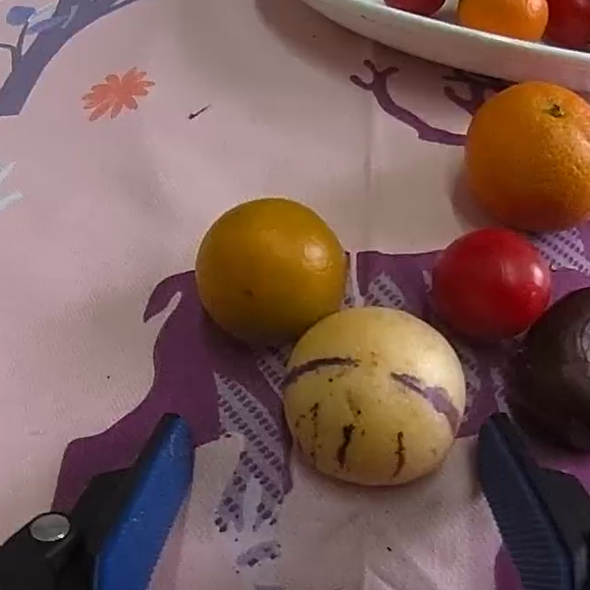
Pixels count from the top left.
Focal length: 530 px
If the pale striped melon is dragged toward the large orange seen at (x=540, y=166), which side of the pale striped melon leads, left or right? Right.
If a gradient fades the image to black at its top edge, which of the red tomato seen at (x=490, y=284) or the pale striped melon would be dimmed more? The red tomato.
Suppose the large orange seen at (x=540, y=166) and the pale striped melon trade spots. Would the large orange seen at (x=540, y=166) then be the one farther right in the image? No.
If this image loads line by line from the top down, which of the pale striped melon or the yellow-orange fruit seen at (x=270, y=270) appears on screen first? The yellow-orange fruit.
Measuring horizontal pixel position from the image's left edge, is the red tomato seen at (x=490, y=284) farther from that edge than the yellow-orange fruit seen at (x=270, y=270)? Yes.
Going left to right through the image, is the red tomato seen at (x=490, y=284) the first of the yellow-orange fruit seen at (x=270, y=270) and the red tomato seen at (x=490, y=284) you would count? No.
